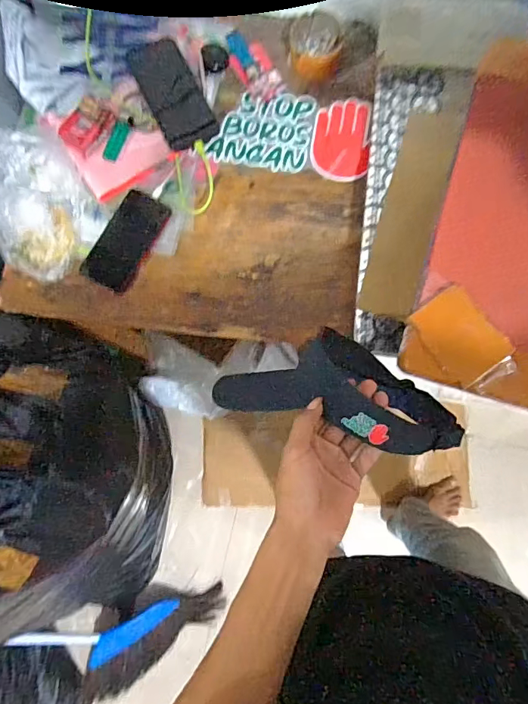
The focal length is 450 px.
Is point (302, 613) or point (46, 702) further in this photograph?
point (46, 702)

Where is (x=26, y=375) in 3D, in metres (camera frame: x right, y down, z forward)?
(-0.347, 0.034, 0.652)

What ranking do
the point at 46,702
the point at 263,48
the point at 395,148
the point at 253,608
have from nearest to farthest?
the point at 253,608 → the point at 395,148 → the point at 263,48 → the point at 46,702

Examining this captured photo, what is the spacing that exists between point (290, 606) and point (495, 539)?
1127 mm

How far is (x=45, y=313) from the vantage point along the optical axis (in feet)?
2.142

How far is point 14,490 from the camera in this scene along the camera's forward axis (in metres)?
0.610

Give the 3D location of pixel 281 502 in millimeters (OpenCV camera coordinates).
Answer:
(15, 126, 374)

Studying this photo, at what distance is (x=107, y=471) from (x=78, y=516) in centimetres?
8.1

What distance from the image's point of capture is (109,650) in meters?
1.217

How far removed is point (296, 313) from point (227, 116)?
0.339 meters

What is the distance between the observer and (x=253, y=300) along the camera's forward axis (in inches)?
25.22

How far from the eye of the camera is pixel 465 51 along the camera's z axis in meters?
0.646

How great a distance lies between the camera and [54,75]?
0.694 meters

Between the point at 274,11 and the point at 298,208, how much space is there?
1.145ft

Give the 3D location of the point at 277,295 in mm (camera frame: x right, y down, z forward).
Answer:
(20, -82, 650)

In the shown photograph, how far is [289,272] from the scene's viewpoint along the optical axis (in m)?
0.660

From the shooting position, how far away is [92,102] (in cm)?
69.5

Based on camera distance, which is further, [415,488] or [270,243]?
[415,488]

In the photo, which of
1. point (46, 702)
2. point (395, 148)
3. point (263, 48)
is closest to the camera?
point (395, 148)

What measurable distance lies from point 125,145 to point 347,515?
62.3cm

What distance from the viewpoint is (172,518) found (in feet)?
4.364

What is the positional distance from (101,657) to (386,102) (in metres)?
1.453

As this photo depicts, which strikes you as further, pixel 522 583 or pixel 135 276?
pixel 522 583
